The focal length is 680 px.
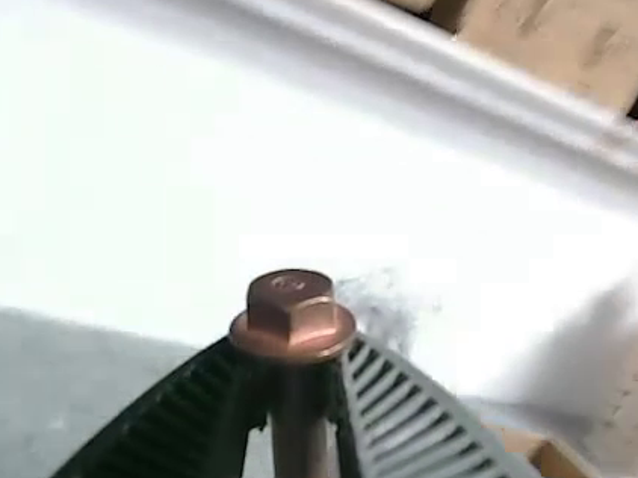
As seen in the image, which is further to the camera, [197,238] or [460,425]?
[197,238]

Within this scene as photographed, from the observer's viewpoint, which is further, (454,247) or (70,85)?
(454,247)

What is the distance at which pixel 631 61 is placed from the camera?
564 mm

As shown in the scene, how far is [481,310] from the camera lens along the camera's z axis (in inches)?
22.74

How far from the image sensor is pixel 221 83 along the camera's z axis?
1.440 feet

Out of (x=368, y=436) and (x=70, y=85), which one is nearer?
(x=368, y=436)

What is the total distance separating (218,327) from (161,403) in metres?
0.399

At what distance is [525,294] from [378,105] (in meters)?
0.222

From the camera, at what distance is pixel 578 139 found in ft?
1.718

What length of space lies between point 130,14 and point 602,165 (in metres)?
0.384

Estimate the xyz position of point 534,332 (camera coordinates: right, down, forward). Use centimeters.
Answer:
(18.9, 8.2, 60.4)

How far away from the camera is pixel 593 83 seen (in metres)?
0.562

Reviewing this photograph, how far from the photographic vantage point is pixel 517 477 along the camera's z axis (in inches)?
3.36

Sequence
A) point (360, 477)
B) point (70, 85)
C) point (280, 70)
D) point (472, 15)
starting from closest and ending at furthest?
point (360, 477) < point (70, 85) < point (280, 70) < point (472, 15)

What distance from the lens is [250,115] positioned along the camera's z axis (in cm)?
45.3

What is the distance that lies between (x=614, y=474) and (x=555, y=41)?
34.6 centimetres

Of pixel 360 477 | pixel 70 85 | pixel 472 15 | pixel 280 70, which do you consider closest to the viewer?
pixel 360 477

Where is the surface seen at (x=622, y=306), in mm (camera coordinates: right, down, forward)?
(275, 61, 625)

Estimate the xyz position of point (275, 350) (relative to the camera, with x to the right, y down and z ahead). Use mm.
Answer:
(-7, 18, 112)

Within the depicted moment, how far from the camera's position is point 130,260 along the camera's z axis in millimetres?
460

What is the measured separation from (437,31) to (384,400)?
0.458 m

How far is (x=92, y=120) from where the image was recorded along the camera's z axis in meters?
0.421

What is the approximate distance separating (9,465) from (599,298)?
0.496 m
